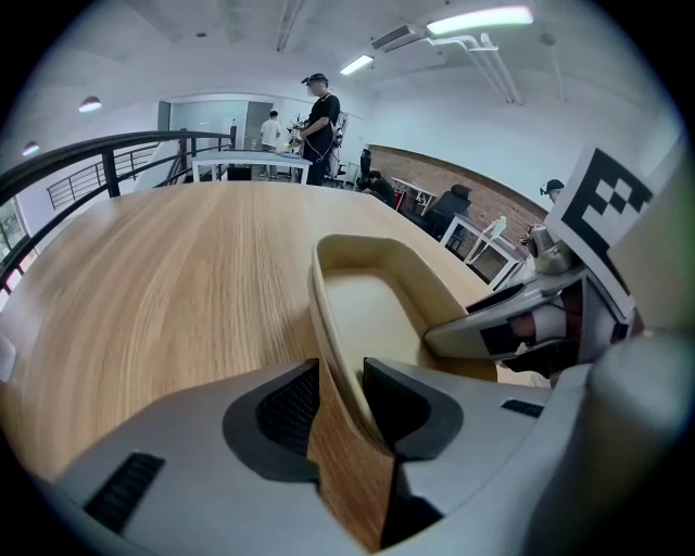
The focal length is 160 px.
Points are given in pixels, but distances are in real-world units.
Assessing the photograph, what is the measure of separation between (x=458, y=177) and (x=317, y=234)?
10.225 feet

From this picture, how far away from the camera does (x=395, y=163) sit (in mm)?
3242

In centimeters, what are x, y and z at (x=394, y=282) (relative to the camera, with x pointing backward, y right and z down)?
(-18.2, 6.1, 0.5)

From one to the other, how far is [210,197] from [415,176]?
3675 mm

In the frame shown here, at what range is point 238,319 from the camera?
0.442ft

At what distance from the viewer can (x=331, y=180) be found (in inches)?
170.65

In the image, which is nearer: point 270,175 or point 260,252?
point 260,252

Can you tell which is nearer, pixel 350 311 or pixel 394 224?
pixel 350 311

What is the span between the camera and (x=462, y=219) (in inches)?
52.84

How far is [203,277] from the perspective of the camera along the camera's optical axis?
0.510ft

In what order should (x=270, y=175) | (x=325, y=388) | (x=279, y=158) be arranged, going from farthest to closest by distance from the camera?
(x=270, y=175), (x=279, y=158), (x=325, y=388)

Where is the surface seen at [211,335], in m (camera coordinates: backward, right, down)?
(-0.116, -0.114, 0.050)

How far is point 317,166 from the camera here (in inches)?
62.88

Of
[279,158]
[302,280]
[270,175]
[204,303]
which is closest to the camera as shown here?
[204,303]

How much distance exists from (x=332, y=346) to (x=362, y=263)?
0.368ft

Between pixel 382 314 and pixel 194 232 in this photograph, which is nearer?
pixel 382 314

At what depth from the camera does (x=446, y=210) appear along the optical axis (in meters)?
1.78

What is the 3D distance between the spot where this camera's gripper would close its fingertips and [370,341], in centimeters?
3.5

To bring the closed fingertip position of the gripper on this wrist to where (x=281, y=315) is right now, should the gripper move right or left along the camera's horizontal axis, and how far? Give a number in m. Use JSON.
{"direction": "left", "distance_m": 0.066}

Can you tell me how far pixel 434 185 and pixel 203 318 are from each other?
3.51 m

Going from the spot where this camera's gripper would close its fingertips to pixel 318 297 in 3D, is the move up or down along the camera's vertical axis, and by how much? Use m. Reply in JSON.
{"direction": "up", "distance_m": 0.041}

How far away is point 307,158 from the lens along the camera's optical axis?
1.58 metres

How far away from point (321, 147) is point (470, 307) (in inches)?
79.64

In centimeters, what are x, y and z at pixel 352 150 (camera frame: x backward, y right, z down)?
(-415.8, 31.7, -383.9)

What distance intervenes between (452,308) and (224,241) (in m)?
0.30

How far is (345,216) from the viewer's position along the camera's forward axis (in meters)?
0.39

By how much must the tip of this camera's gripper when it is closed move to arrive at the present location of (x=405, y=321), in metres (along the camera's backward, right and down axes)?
(-0.045, 0.056, -0.009)
